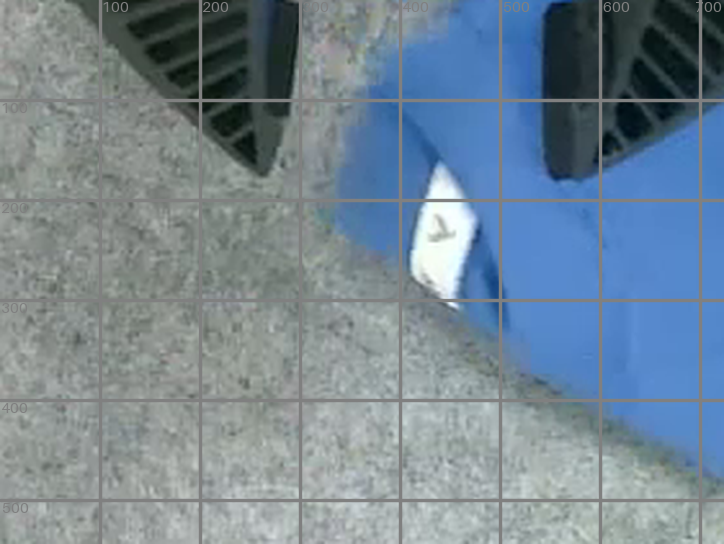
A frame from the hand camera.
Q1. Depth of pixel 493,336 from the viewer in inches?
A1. 9.5 inches

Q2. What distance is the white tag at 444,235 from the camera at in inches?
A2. 9.1 inches

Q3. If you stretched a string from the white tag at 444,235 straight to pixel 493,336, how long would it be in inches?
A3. 1.0 inches

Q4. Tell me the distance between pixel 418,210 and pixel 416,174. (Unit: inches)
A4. 0.3 inches

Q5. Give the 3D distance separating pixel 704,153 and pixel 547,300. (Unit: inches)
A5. 1.5 inches

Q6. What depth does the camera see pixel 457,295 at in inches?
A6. 9.2 inches

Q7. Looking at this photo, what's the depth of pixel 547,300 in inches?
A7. 8.5 inches

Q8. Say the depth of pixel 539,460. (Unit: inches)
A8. 9.4 inches

